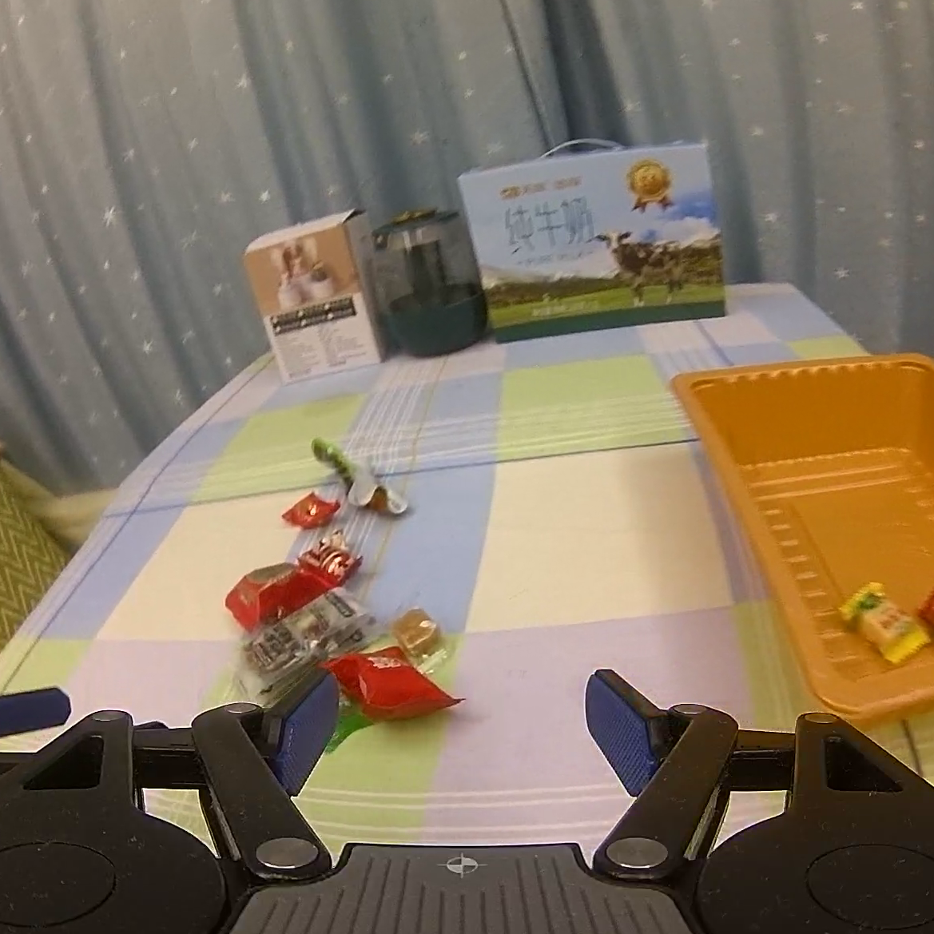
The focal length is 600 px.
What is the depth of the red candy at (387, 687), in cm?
29.6
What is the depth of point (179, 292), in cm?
90.9
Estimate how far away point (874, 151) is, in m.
0.569
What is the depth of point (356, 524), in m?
0.439
